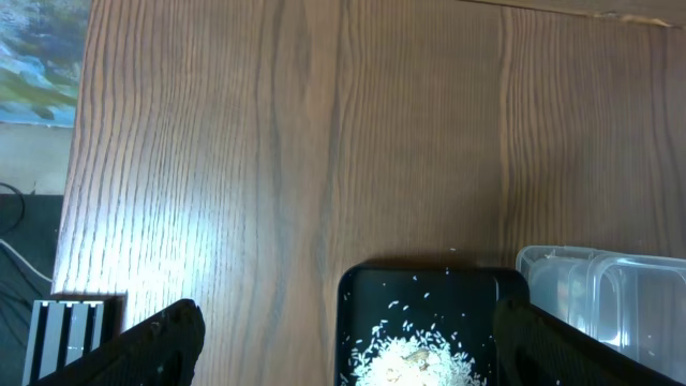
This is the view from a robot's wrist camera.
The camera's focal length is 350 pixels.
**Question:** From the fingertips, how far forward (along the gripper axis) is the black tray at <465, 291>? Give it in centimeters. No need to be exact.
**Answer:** 22 centimeters.

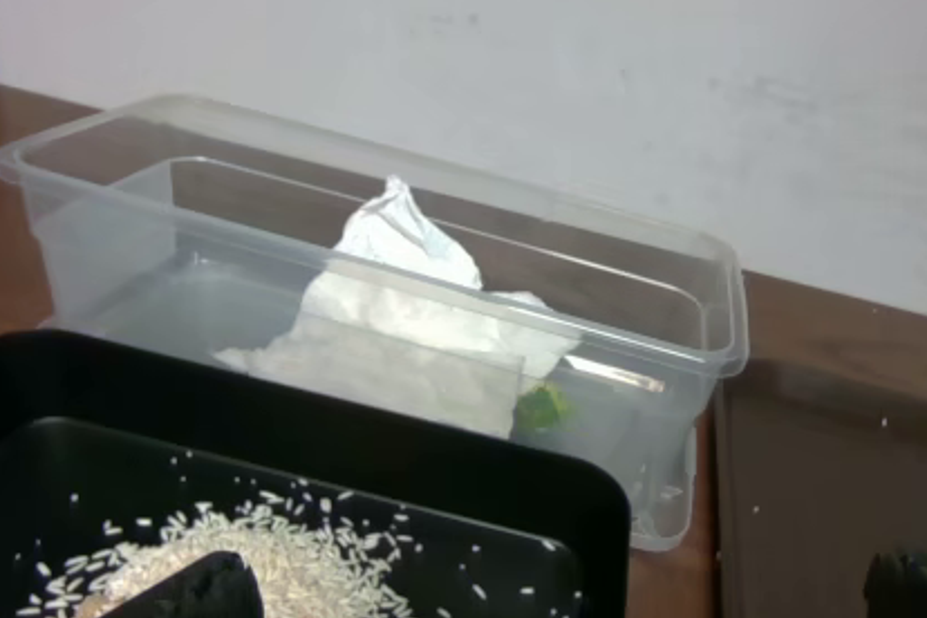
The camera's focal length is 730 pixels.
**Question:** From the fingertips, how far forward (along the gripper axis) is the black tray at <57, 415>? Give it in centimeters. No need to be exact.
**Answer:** 20 centimeters.

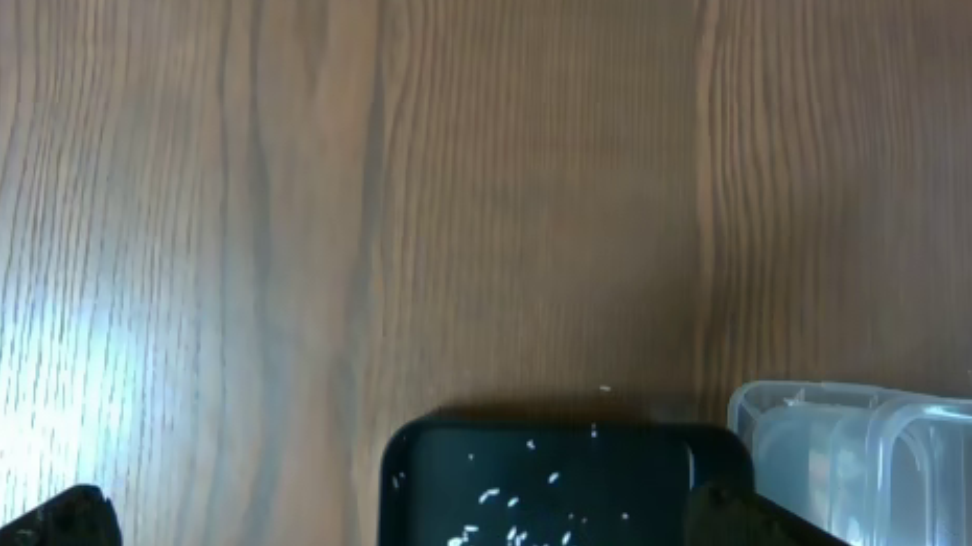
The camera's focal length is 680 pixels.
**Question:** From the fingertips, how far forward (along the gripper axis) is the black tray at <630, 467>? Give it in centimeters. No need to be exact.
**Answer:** 22 centimeters.

